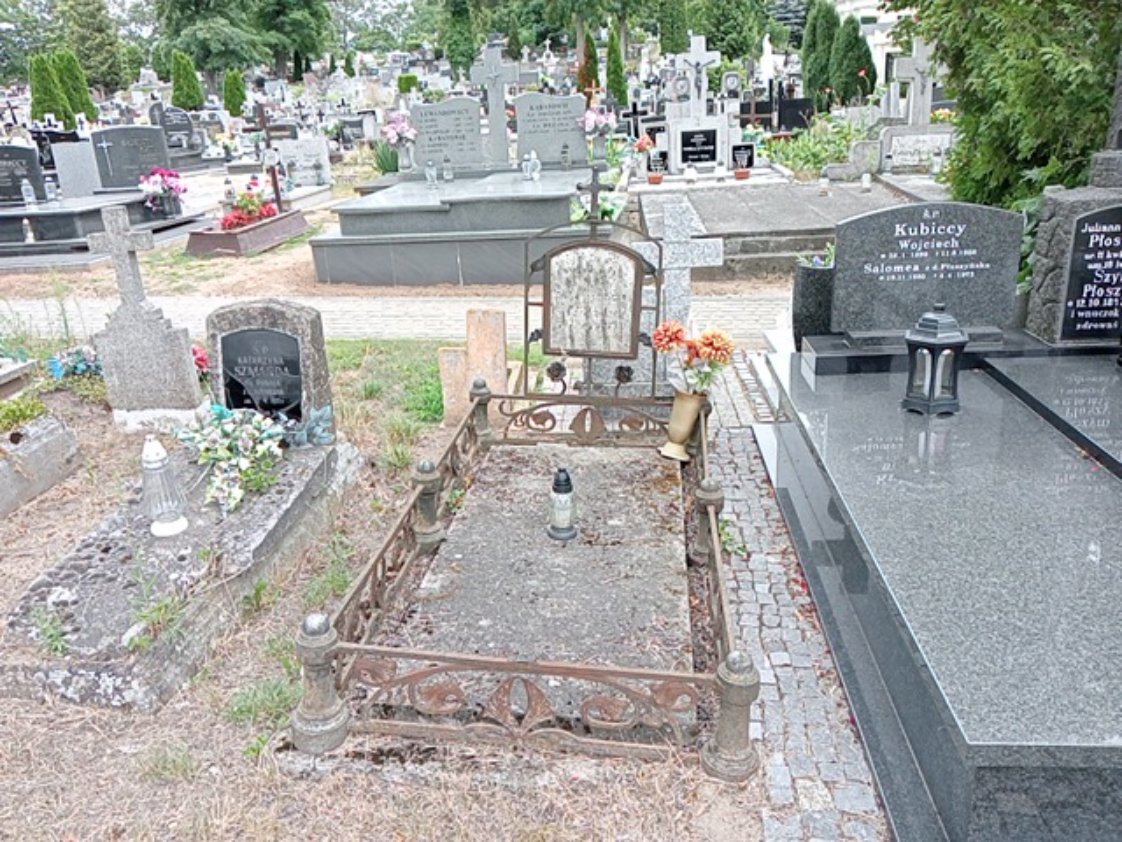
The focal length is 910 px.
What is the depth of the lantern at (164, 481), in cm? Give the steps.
Edges: (146, 436), (173, 537)
True size ~ 34.8 cm
Apparent size = sqrt((173 - 146)**2 + (537 - 436)**2) = 105 px
Distance from the camera = focal length * true size / apparent size = 910 * 34.8 / 105 = 301.6 cm
